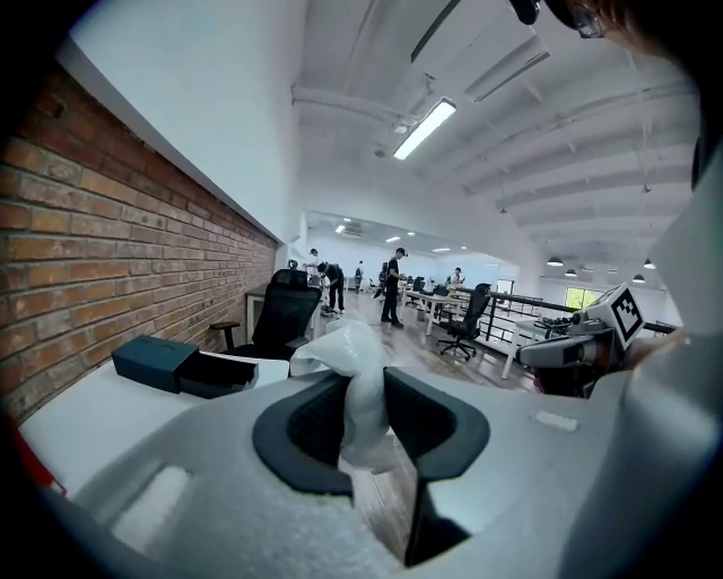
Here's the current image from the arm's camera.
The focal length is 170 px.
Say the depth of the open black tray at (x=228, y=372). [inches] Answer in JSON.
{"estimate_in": 14.5}
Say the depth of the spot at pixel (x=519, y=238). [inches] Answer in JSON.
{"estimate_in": 162.3}
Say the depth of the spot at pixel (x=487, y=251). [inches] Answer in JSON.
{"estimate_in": 156.2}
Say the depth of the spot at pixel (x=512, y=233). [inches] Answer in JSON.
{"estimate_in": 159.1}
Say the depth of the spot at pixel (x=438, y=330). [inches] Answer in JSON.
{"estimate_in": 138.9}
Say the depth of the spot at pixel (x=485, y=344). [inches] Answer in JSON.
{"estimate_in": 108.2}
